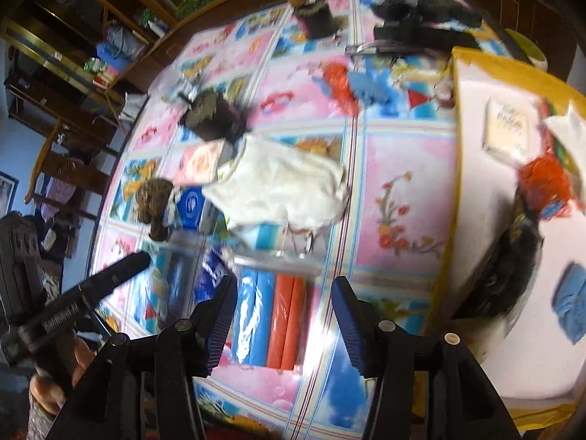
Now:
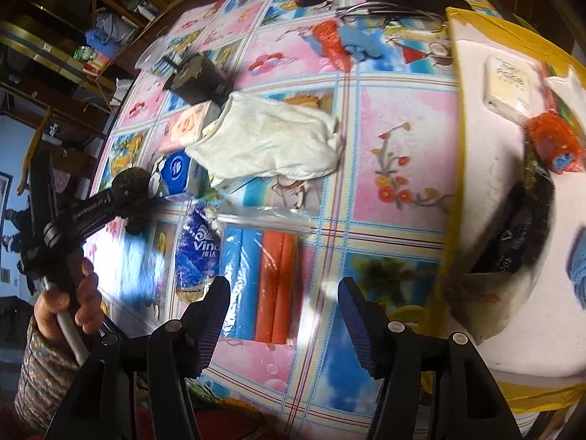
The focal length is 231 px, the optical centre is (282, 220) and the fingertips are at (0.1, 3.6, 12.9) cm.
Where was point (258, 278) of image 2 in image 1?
[270, 315]
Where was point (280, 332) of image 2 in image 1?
[288, 360]
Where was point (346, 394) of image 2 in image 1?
[345, 413]
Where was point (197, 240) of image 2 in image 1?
[215, 278]
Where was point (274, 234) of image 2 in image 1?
[285, 277]
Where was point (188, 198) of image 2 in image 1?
[202, 233]
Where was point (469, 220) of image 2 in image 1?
[457, 266]
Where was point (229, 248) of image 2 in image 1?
[245, 287]
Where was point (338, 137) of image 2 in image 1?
[345, 187]
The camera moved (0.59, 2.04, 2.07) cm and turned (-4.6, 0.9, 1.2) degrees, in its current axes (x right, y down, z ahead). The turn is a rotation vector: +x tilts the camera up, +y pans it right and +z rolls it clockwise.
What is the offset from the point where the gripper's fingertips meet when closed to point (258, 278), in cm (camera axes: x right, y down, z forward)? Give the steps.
In image 1: (270, 315)
Lens distortion: too large to triangulate
Estimated depth ≈ 15.3 cm
Right of the camera ≈ -1.7 cm
Down from the camera ≈ 4.0 cm
Offset = (right, down, depth) - fingertips = (-1.7, 4.0, 15.3) - (0.1, 3.6, 12.9) = (-1.8, 0.4, 2.4) cm
Is that point where the fingertips would close? no
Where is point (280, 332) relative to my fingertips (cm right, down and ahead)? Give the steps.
In image 1: (288, 360)
Lens distortion: too large to triangulate
Estimated depth ≈ 14.9 cm
Right of the camera ≈ -0.2 cm
Down from the camera ≈ 7.8 cm
Offset = (right, down, depth) - fingertips = (-0.2, 7.8, 14.9) - (0.1, 3.6, 12.9) = (-0.3, 4.2, 2.0) cm
Is that point where the fingertips would close? no
